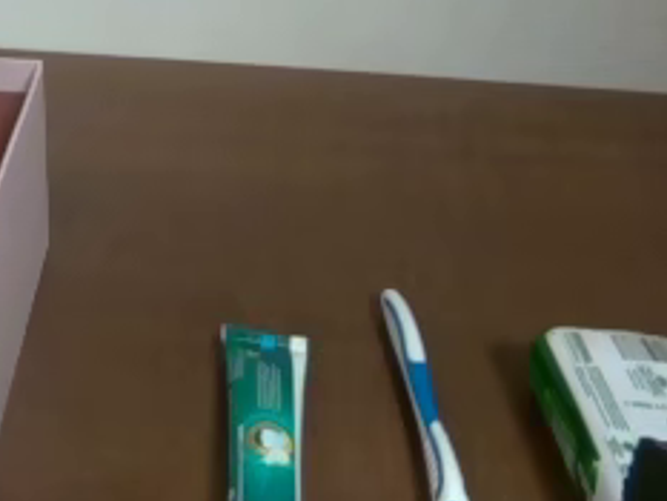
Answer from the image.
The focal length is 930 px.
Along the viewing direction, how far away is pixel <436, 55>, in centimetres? 63.0 centimetres
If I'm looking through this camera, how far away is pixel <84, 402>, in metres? 0.344 metres
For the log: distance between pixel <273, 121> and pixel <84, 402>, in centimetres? 25.8 centimetres
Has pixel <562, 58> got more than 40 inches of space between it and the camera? no
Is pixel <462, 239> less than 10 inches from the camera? no
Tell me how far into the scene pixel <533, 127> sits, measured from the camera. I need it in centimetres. 58.9 centimetres
